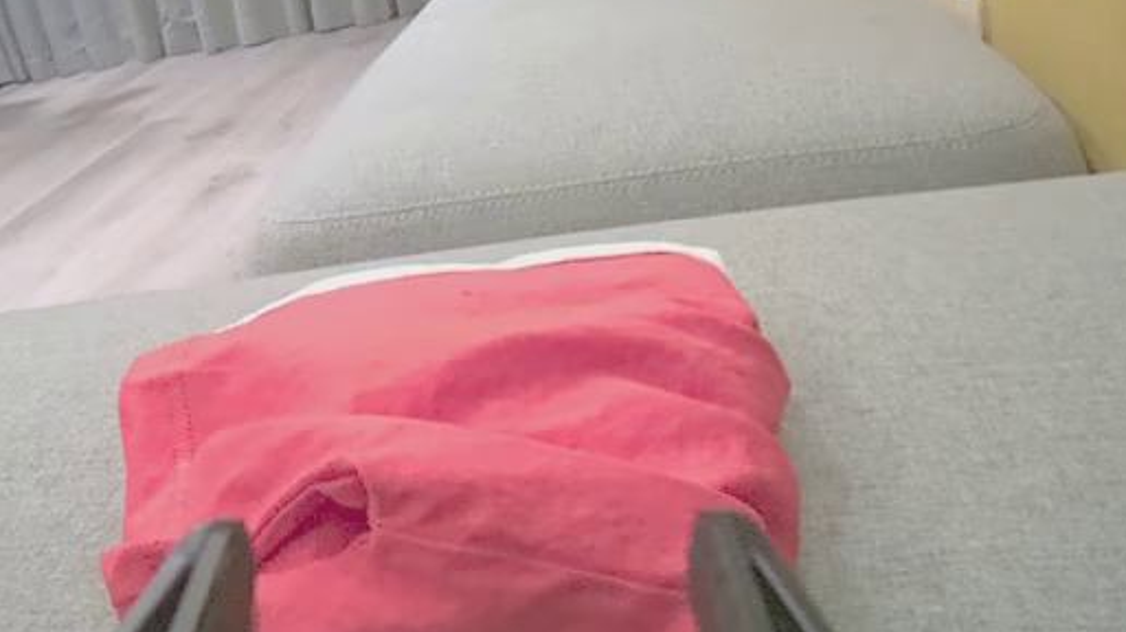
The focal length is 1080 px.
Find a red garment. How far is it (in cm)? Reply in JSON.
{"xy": [468, 435], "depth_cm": 21.7}
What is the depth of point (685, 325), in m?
0.261
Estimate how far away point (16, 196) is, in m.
2.479
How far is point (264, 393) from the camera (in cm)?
27.5
